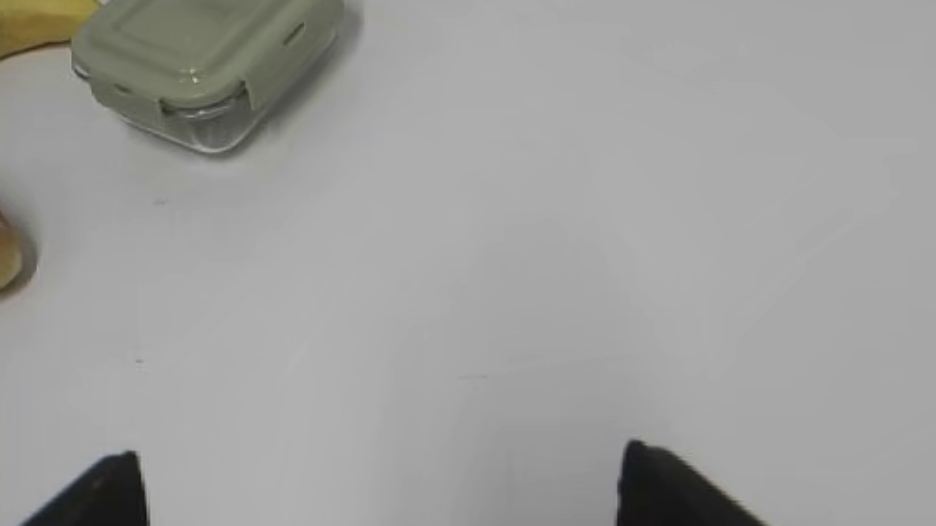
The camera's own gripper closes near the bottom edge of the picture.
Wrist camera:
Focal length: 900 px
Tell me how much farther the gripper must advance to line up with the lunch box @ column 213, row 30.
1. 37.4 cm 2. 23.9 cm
1
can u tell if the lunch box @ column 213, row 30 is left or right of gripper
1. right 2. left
2
